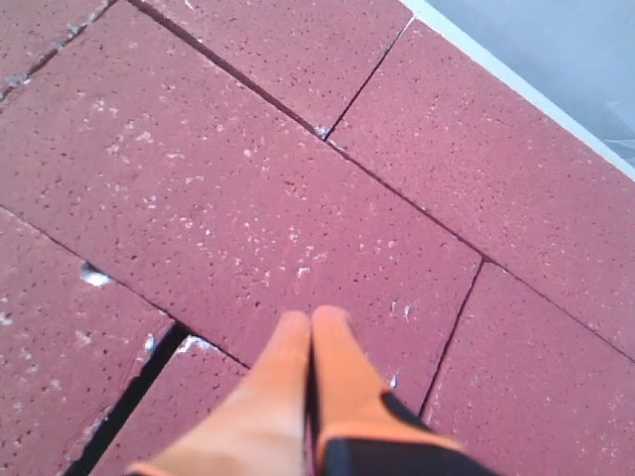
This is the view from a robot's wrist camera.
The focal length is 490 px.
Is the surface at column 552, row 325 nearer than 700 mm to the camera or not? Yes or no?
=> yes
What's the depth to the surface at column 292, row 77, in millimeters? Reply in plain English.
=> That's 270 mm.
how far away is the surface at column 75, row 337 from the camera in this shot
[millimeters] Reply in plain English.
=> About 198 mm from the camera.
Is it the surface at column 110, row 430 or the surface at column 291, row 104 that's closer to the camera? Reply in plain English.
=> The surface at column 110, row 430 sits closer.
